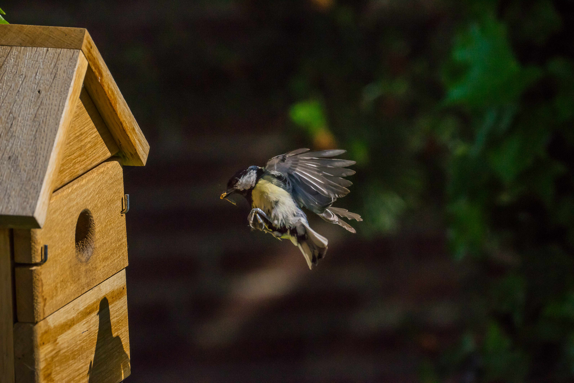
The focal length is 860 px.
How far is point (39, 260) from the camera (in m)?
0.645
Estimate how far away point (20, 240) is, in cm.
64.2
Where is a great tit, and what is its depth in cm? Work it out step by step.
Position in the image: (294, 195)
Opposite edges: (222, 194), (360, 216)
Apparent size = √((360 − 222)² + (216 − 194)²) = 140 px
True size ≈ 12.5 cm
Depth = focal length × true size / apparent size = 860 × 12.5 / 140 = 76.8 cm
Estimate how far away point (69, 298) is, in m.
0.692
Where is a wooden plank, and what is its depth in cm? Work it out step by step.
Position in the image: (73, 243)
Opposite edges: (23, 321), (121, 167)
Apparent size = √((121 − 23)² + (321 − 167)²) = 183 px
True size ≈ 14.8 cm
Depth = focal length × true size / apparent size = 860 × 14.8 / 183 = 69.6 cm
